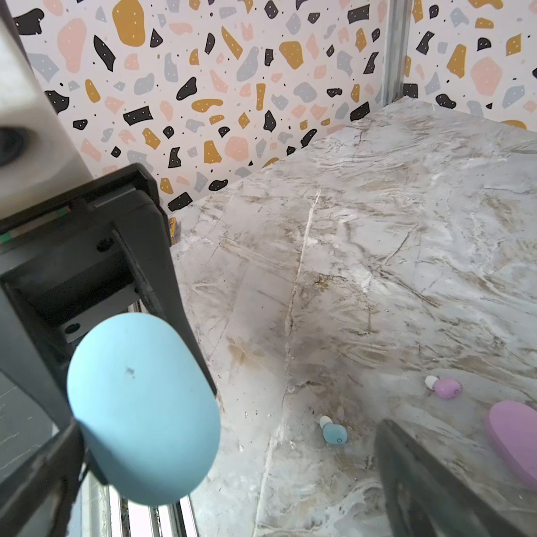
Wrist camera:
If the hand sits mid-frame, which side of it, left or right, has more room to spare because of the pink earbud located at (x=446, y=387)?
=> left
Would a gripper starting at the right edge of the image have less or more risk of hitting the pink earbud located at (x=446, y=387) than one at the left edge?
=> more
